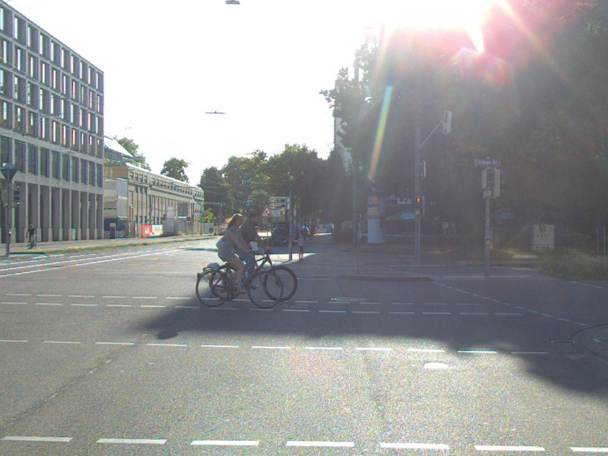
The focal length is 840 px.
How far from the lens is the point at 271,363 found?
1001 cm

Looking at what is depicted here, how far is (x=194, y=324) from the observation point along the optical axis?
45.7 ft

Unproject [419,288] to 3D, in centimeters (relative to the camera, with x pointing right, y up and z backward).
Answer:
(295, -148, -2138)

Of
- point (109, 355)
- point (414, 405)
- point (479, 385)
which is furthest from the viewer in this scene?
point (109, 355)

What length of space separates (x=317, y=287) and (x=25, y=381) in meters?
13.6

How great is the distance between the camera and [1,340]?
1158 centimetres

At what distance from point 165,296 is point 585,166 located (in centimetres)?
3003

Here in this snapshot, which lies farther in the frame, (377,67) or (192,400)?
(377,67)

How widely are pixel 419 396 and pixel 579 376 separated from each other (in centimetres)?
238

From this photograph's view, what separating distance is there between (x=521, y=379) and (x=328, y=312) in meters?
7.10

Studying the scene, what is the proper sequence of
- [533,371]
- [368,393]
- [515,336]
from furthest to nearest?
1. [515,336]
2. [533,371]
3. [368,393]

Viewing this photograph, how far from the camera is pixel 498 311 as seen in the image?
651 inches

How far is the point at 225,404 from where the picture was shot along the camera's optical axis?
302 inches

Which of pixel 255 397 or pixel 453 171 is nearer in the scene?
pixel 255 397

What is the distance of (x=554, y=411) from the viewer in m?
7.49

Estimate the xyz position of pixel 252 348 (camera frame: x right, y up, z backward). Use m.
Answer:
(-0.69, -1.52, -11.20)

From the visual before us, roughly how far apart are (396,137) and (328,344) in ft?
115

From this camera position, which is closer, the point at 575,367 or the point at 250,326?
the point at 575,367

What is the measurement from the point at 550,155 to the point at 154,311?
113 feet

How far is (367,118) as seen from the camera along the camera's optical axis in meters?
47.9

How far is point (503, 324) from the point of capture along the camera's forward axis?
14.4m

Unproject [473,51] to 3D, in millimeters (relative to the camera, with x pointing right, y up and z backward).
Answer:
(9322, 9207, -45617)

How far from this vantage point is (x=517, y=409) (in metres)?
7.40
